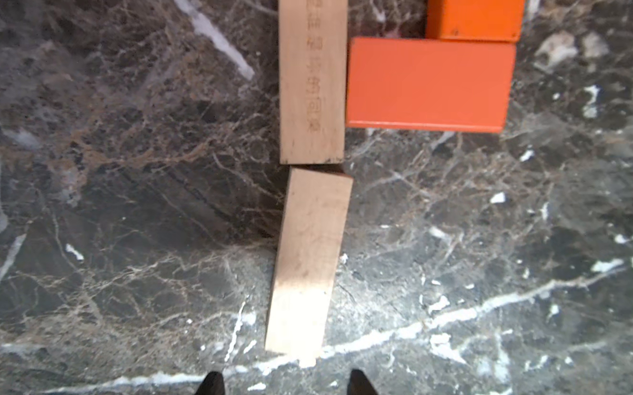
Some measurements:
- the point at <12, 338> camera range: 0.14 m.
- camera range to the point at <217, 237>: 0.14 m.
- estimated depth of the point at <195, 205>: 0.14 m.
